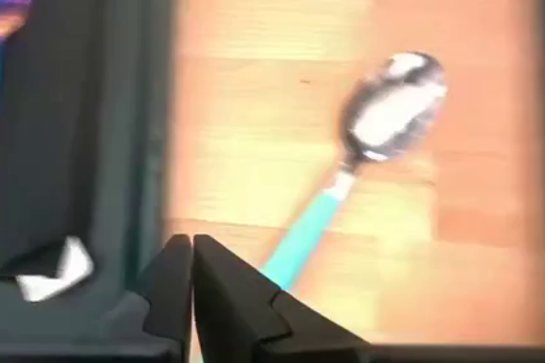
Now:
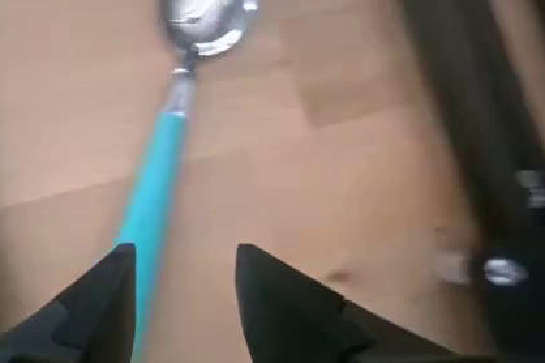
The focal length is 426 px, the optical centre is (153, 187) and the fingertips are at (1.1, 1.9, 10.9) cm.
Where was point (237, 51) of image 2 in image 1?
[395, 164]
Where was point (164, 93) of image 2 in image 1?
[328, 177]
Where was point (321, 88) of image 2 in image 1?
[455, 211]
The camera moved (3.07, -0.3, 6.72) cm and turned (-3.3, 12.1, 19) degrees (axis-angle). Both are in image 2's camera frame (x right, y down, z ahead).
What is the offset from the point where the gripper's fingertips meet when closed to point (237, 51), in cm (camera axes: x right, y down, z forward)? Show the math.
In image 1: (395, 164)
Lens distortion: small
With the camera's turn undone = (395, 164) rotated by (3.3, -12.1, -19) degrees = (268, 85)
Parallax in y = 85 - 51 = 34 px
Pixels from centre = 85 - 187 = -102 px
Depth = (focal length * move down - pixels from centre * move ahead) / parallax = (426 * (-0.3) - (-102) * 6.72) / 34 = (-127.8 - (-685.44)) / 34 = 557.64 / 34 = 16.4 cm
Right of the camera = (x - centre x) * depth / focal length = (237 - 153) * 16.4 / 426 = 3.2 cm
Down from the camera = (y - centre y) * depth / focal length = (51 - 187) * 16.4 / 426 = -5.2 cm
Offset = (right, down, depth) - fingertips = (3.2, -5.2, 16.4) - (1.1, 1.9, 10.9) = (2.1, -7.1, 5.5) cm
Would the fingertips close on that exact spot? no
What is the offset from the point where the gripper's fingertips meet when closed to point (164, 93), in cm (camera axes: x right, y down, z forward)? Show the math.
In image 1: (328, 177)
Lens distortion: small
With the camera's turn undone = (328, 177) rotated by (3.3, -12.1, -19) degrees = (216, 115)
Parallax in x = 216 - 164 = 52 px
Pixels from centre = 216 - 153 = 63 px
Depth = (focal length * move right - pixels from centre * move ahead) / parallax = (426 * 3.07 - 63 * 6.72) / 52 = (1307.82 - 423.36) / 52 = 884.46 / 52 = 17.0 cm
Right of the camera = (x - centre x) * depth / focal length = (164 - 153) * 17.0 / 426 = 0.4 cm
Down from the camera = (y - centre y) * depth / focal length = (93 - 187) * 17.0 / 426 = -3.8 cm
Offset = (right, down, depth) - fingertips = (0.4, -3.8, 17.0) - (1.1, 1.9, 10.9) = (-0.7, -5.7, 6.1) cm
Would the fingertips close on that exact spot? no
